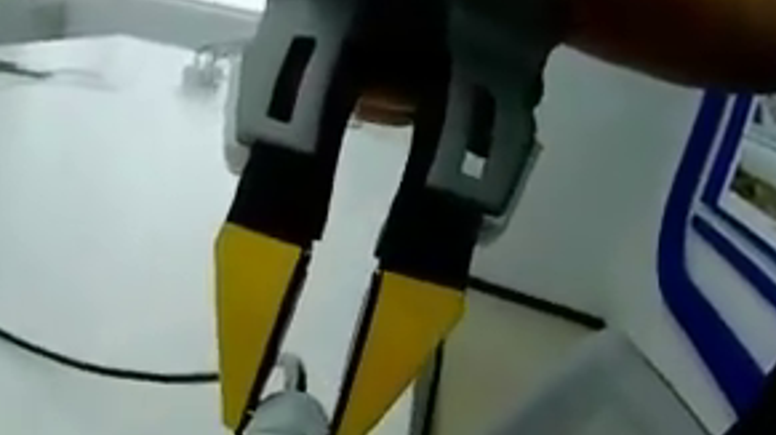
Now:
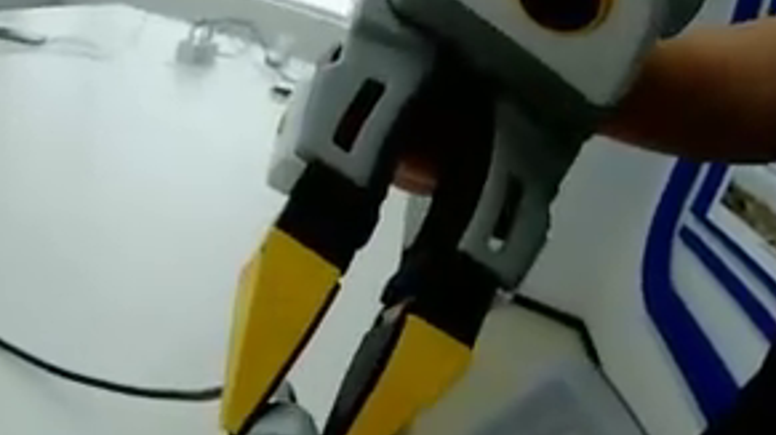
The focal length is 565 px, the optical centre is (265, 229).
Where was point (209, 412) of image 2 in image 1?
hidden
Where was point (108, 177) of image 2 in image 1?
[124, 201]
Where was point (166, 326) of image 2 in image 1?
[195, 342]
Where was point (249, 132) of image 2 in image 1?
hidden
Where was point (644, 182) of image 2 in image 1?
[652, 177]
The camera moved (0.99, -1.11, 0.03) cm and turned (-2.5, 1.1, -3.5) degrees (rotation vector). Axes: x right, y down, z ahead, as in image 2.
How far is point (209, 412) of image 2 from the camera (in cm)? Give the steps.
Same point in image 1: hidden, so can't triangulate
Depth ≈ 38.2 cm
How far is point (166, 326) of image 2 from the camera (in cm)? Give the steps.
Same point in image 1: (195, 342)
Lens distortion: small
Corrected for the turn = (195, 342) rotated by (2.5, -1.1, 3.5) degrees = (179, 312)
Parallax in y = 312 - 326 = -14 px
Pixels from centre = 312 - 229 = 83 px
Depth = (focal length × move down - pixels from centre × move ahead) / parallax = (565 × (-1.11) - 83 × 0.03) / (-14) = (-627.15 - 2.49) / (-14) = -629.64 / (-14) = 45.0 cm
